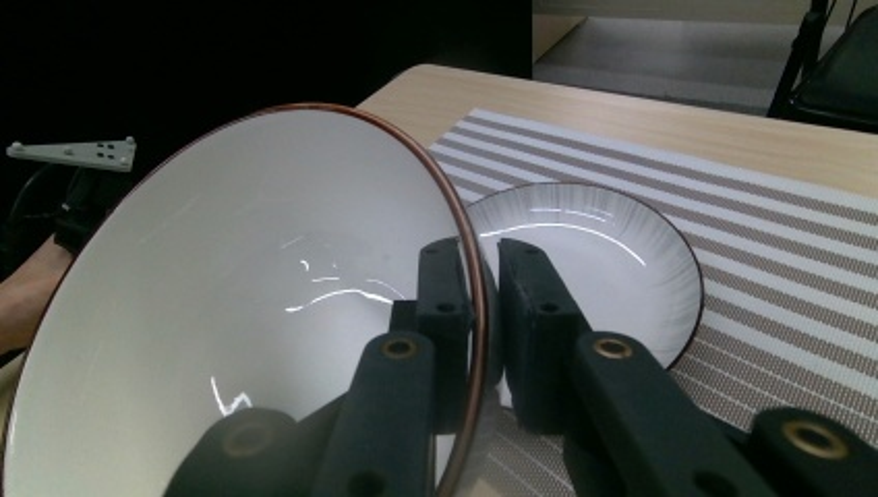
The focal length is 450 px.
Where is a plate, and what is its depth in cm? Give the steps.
Pixel: (620, 253)
Edges: (488, 197), (701, 309)
Span in pixels = √((701 - 488)² + (309 - 197)²) = 241 px
Actual span ≈ 16.4 cm
Depth = focal length · actual span / span in pixels = 450 · 16.4 / 241 = 30.6 cm
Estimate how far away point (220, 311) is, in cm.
18.6
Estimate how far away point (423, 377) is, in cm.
6.3
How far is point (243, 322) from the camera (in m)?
0.185
